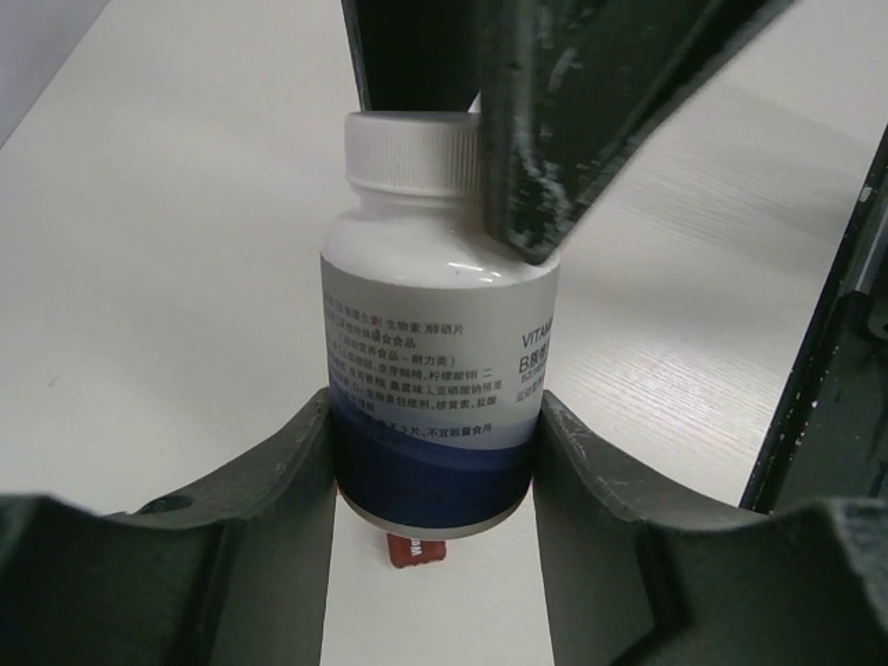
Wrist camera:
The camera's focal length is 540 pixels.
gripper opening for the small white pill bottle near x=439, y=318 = 45 mm
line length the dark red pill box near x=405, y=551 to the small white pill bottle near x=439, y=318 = 319 mm
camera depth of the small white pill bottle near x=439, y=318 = 96 mm
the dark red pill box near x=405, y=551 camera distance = 375 mm
